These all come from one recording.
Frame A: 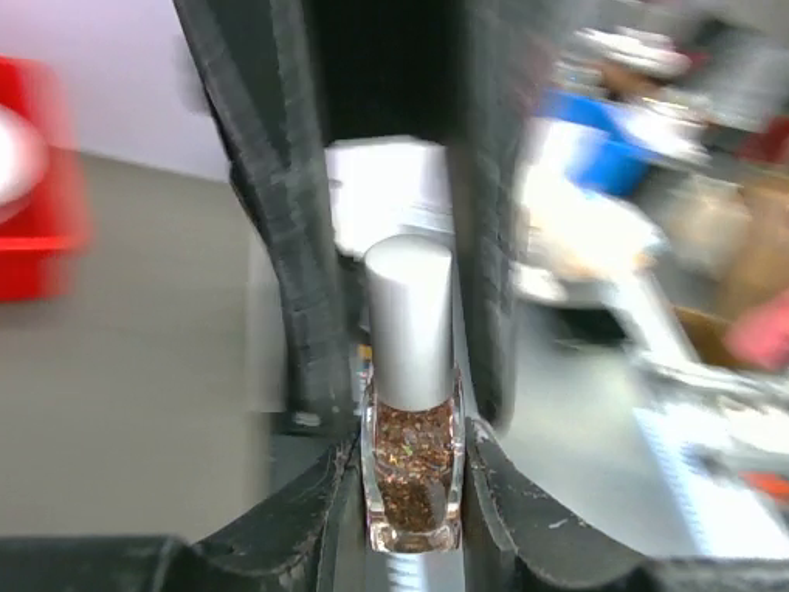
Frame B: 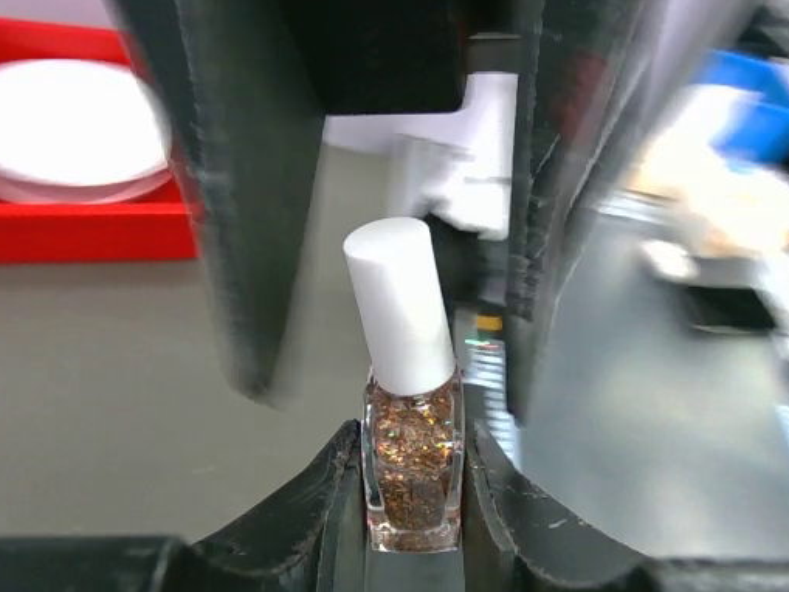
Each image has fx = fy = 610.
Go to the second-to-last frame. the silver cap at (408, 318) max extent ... 3.2 cm
